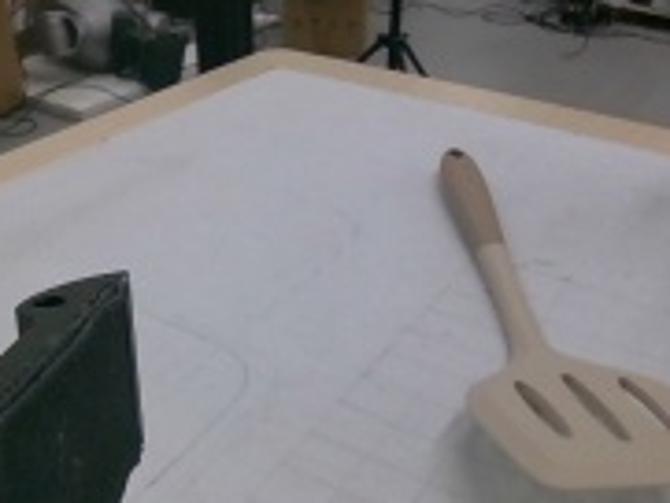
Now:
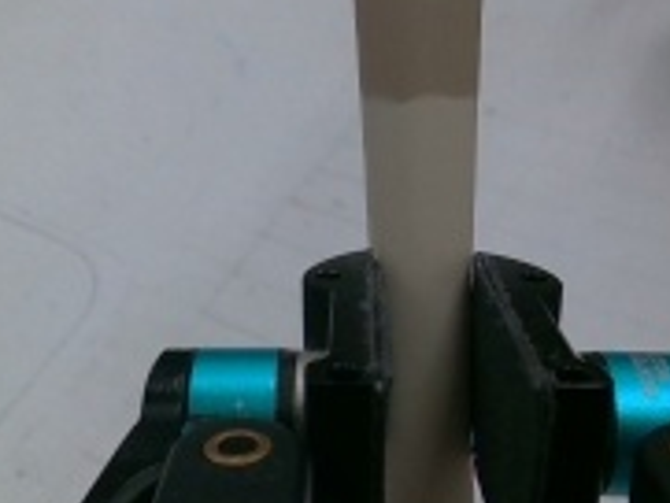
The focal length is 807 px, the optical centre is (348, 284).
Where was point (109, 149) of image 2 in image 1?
[250, 280]
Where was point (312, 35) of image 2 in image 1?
[413, 215]
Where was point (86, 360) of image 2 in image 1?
[243, 429]
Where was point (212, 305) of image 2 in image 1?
[348, 397]
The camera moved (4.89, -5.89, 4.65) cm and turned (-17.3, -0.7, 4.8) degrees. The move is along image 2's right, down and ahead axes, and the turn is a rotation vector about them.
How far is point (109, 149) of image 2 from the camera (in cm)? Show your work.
In image 1: (250, 280)
Lens distortion: small
With the camera's turn undone = (250, 280) rotated by (17.3, 0.7, -4.8) degrees = (245, 37)
Shift in x = 245 - 109 = 136 px
Pixels from centre = 245 - 348 = -103 px
Depth = (focal length * move right - pixels from centre * move ahead) / shift = (807 * 4.89 - (-103) * 4.65) / 136 = (3946.23 - (-478.95)) / 136 = 4425.18 / 136 = 32.5 cm
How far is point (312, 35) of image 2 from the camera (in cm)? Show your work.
In image 1: (413, 215)
Lens distortion: small
With the camera's turn undone = (413, 215) rotated by (17.3, 0.7, -4.8) degrees = (411, -51)
Shift in x = 411 - 312 = 99 px
Pixels from centre = 411 - 348 = 63 px
Depth = (focal length * move right - pixels from centre * move ahead) / shift = (807 * 4.89 - 63 * 4.65) / 99 = (3946.23 - 292.95) / 99 = 3653.28 / 99 = 36.9 cm
